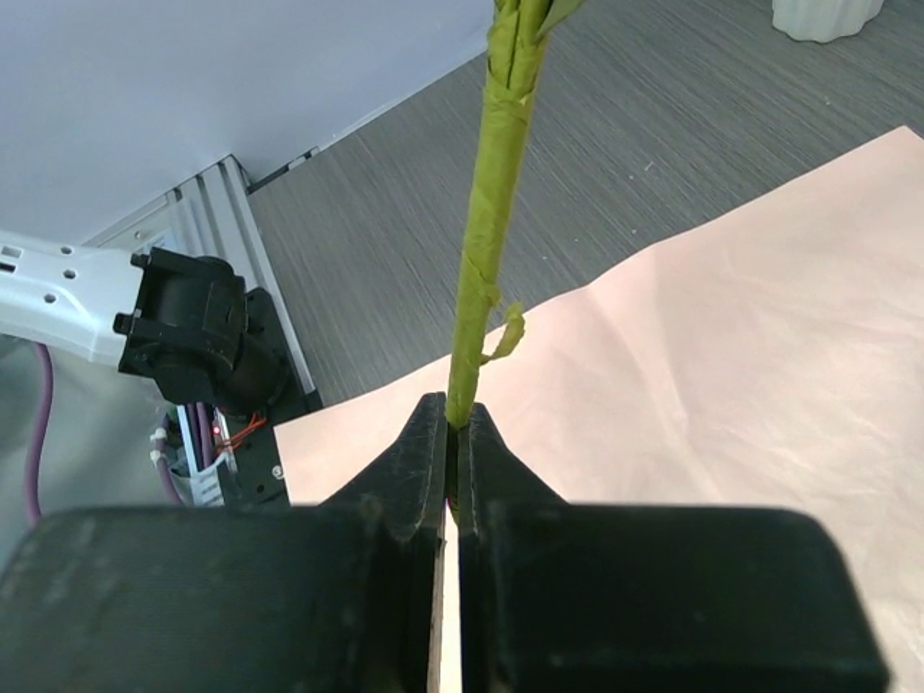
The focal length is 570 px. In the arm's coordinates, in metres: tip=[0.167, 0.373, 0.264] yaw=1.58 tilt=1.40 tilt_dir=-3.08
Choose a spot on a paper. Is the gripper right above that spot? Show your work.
Paper: pixel (739, 364)
Going straight down, the gripper lands at: (572, 559)
Error right in the image ≈ 0.122 m
Error up in the image ≈ 0.117 m
Image right, in the arm's axes = (cos(yaw), sin(yaw)) = (cos(1.58), sin(1.58)) = (-0.009, 1.000)
Image up, in the arm's axes = (-sin(yaw), cos(yaw)) = (-1.000, -0.009)
Move = error right * image right + error up * image up = 0.122 * (-0.009, 1.000) + 0.117 * (-1.000, -0.009) = (-0.118, 0.121) m
New position = tip + move = (0.167, 0.373) + (-0.118, 0.121) = (0.049, 0.494) m
Length of the move = sqrt((-0.118)^2 + 0.121^2) = 0.169 m
Lined up (within 0.02 m)? 0.169 >= 0.02, so no
